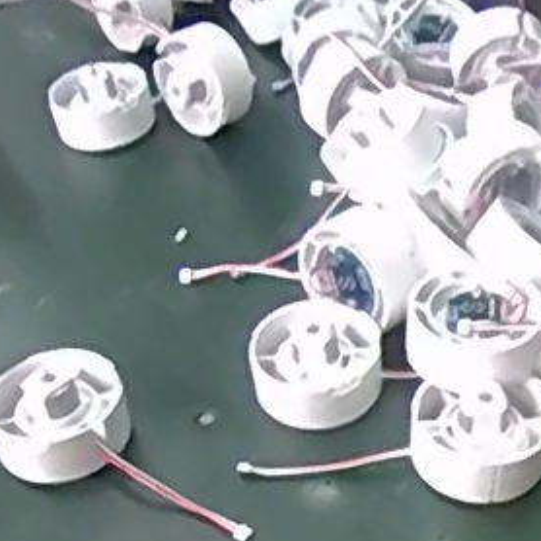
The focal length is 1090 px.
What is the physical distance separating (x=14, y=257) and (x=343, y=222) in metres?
0.23

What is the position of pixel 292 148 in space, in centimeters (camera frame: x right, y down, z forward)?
(1.3, -6.9, 63.9)

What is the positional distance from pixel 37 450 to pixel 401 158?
0.705 ft

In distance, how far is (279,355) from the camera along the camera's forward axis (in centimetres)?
46.0

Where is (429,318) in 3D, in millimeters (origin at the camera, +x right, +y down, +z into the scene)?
(64, 19, 438)

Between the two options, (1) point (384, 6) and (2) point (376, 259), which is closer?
(2) point (376, 259)

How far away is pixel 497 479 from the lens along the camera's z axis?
0.40 m

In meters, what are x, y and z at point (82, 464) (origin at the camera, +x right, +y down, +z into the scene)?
(-0.074, 0.077, 0.432)

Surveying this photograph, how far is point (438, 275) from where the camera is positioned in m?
0.45

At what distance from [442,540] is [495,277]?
0.380 ft

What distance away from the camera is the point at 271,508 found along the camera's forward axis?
422 millimetres

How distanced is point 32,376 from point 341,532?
0.470 ft

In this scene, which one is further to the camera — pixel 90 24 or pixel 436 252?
pixel 90 24

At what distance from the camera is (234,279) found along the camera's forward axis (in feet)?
1.75

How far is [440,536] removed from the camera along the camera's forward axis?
1.318 feet

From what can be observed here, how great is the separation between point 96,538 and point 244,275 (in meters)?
0.16

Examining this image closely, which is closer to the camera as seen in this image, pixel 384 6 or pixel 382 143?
pixel 382 143

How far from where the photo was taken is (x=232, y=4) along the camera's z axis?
0.70 m

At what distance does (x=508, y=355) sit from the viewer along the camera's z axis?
42.1 centimetres

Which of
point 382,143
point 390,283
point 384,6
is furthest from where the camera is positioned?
point 384,6

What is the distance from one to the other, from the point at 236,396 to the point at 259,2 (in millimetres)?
312

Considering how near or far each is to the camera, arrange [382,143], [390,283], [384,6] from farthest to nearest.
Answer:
1. [384,6]
2. [382,143]
3. [390,283]

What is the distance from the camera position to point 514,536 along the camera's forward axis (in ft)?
1.32
